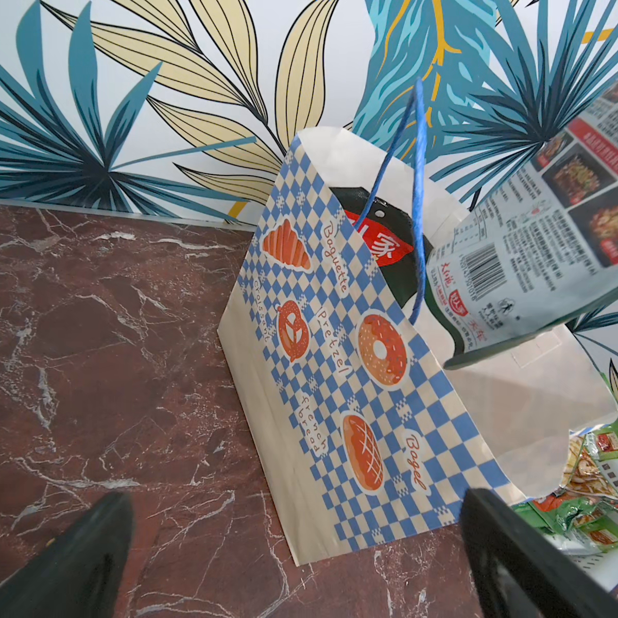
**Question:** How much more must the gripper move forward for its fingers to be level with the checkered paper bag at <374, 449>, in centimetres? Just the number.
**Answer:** 11.3

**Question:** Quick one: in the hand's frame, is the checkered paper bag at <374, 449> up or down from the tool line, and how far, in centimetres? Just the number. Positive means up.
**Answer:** -10.6

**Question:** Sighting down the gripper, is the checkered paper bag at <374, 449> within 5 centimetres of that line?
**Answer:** No

